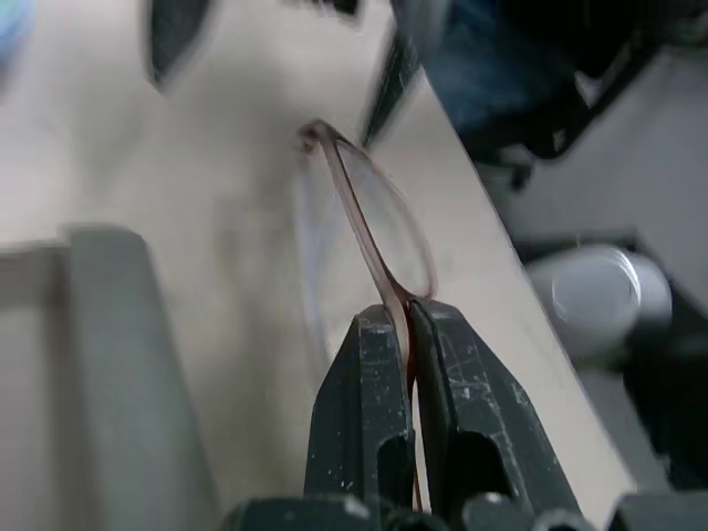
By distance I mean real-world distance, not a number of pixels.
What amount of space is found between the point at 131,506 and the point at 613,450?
14.2 cm

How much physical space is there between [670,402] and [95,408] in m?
0.319

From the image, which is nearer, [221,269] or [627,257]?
[221,269]

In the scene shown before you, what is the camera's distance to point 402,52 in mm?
122

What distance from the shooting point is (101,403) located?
103mm

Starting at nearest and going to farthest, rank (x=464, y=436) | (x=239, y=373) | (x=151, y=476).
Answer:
(x=464, y=436) < (x=151, y=476) < (x=239, y=373)

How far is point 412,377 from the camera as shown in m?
0.082

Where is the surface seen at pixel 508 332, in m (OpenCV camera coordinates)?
(0.056, 0.024, 0.159)

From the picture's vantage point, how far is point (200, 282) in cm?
15.0

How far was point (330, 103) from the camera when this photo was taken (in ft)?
0.692

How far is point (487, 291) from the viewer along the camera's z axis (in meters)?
0.168

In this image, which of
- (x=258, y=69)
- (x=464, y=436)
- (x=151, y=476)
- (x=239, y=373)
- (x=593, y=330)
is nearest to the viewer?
(x=464, y=436)

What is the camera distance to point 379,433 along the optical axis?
0.062 meters

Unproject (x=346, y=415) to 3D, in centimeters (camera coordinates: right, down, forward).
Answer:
(-0.1, 2.2, 6.6)

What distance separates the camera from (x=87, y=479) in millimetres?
108

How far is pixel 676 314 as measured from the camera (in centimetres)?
29.8

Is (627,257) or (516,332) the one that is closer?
(516,332)

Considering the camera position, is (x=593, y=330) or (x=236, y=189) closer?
(x=236, y=189)

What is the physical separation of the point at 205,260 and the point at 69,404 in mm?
60

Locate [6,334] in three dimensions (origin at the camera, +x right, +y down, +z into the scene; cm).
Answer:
(-9.7, 1.9, 11.9)

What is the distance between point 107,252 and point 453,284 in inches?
4.59

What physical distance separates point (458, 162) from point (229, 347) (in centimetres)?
13.2

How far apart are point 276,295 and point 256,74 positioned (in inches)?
4.76
